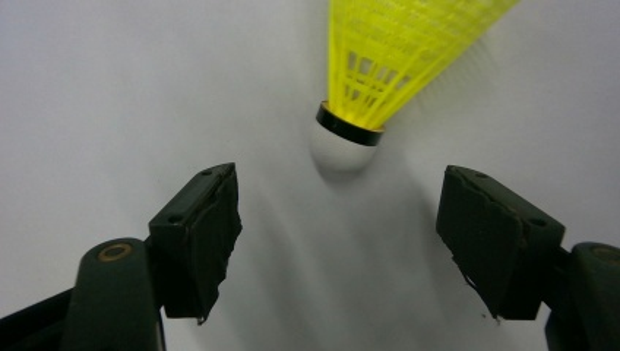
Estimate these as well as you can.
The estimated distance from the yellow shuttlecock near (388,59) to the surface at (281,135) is 6.4 cm.
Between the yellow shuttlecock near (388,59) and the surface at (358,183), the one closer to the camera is the yellow shuttlecock near (388,59).
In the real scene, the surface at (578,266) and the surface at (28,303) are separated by 26.9 cm, point to point.
